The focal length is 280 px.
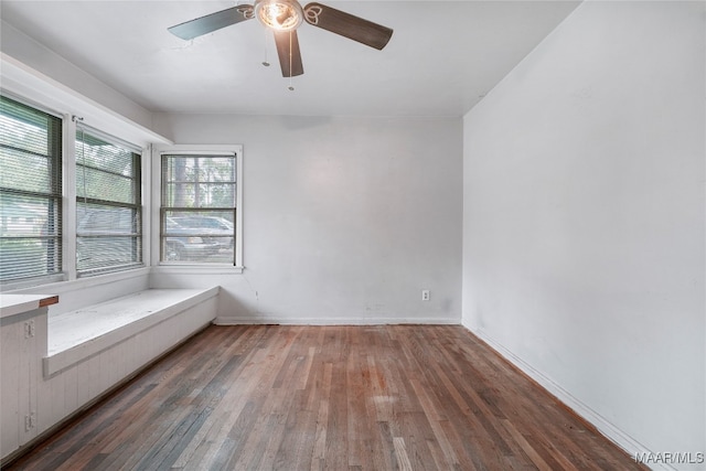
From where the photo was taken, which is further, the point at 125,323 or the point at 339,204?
the point at 339,204

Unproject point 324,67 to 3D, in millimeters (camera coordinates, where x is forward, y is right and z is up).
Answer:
(2461, -247, 1473)

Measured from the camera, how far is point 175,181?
3520 mm

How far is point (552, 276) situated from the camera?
80.9 inches

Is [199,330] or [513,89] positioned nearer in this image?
[513,89]

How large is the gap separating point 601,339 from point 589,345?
11 centimetres

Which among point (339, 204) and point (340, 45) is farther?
point (339, 204)

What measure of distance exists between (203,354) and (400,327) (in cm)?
218

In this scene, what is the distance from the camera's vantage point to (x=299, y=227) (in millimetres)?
3549

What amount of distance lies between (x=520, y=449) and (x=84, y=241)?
12.6ft

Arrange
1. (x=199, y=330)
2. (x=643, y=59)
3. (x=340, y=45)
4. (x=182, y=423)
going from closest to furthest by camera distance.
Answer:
(x=643, y=59) → (x=182, y=423) → (x=340, y=45) → (x=199, y=330)

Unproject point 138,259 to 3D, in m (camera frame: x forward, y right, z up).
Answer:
(3.40, -2.60, -0.29)

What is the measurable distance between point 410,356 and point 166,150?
372cm

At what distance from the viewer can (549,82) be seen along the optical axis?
2.09 metres

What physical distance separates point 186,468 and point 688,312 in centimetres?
246

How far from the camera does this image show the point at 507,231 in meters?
2.62

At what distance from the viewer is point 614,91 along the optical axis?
5.18 feet

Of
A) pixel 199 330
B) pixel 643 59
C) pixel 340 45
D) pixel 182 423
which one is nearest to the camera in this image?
pixel 643 59

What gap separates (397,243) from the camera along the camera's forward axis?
3.57 m

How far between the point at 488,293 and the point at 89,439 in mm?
3301

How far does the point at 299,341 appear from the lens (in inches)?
120

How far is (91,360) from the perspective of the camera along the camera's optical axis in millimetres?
1862

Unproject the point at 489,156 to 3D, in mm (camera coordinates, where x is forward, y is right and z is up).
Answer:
(2975, 1446, 843)
